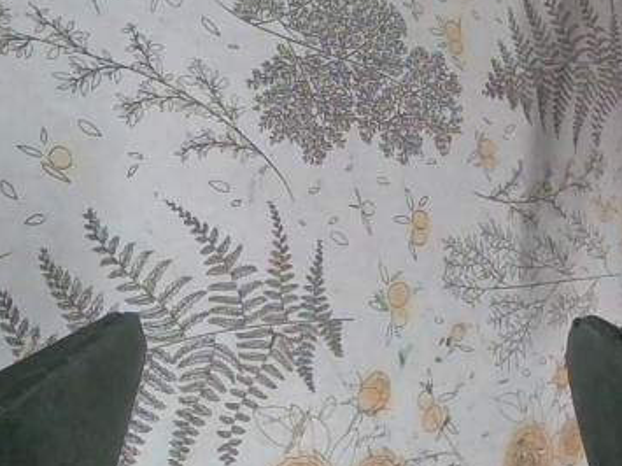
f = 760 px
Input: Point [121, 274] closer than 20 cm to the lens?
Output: no
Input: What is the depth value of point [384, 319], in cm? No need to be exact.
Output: 33 cm
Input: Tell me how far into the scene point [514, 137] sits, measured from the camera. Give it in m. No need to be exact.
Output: 0.39 m
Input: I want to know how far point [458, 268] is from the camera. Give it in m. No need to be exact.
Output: 0.36 m
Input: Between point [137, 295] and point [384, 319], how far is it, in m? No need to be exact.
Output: 0.11 m
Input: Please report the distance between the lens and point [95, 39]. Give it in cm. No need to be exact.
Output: 26 cm
